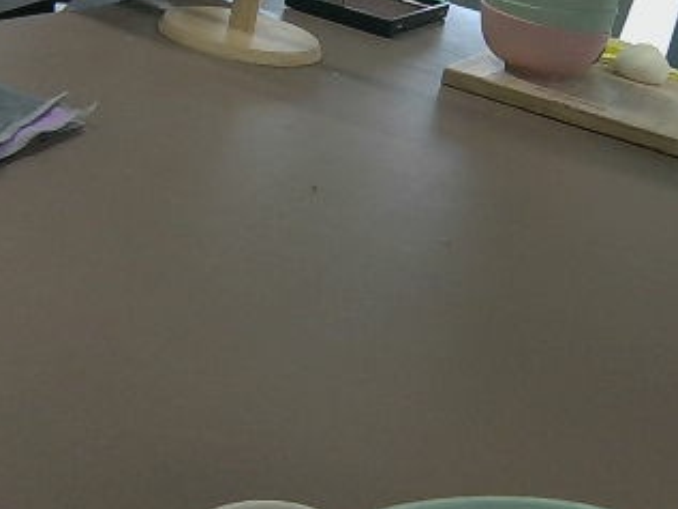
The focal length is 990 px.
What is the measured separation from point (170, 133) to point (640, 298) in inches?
12.29

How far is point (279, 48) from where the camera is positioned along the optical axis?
85.4 cm

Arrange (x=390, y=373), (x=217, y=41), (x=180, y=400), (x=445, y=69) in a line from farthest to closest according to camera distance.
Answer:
(x=445, y=69) > (x=217, y=41) > (x=390, y=373) > (x=180, y=400)

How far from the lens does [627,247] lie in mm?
624

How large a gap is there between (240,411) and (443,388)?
0.092m

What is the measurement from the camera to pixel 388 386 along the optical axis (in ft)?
1.398

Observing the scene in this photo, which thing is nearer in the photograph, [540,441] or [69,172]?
[540,441]

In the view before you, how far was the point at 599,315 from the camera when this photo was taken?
526mm

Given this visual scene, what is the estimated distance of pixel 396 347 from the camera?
45.7 cm

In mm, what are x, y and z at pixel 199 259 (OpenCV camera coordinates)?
(-68, 2, 499)

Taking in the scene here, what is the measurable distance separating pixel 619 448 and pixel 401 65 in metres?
0.589

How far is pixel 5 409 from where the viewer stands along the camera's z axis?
36.9 centimetres

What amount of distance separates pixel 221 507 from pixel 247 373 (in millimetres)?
97

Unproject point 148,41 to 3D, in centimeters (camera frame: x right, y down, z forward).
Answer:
(-15.9, -17.9, 83.8)

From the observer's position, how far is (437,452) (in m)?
0.390

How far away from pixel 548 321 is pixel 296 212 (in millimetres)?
158

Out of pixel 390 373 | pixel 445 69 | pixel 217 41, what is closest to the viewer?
pixel 390 373

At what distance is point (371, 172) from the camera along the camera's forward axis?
66.0cm

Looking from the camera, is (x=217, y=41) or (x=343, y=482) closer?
(x=343, y=482)

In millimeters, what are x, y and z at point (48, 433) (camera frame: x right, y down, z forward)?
(-100, 61, 361)

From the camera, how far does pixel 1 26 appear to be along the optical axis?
78.9cm

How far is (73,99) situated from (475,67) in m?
0.402

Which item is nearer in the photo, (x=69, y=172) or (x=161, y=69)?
(x=69, y=172)
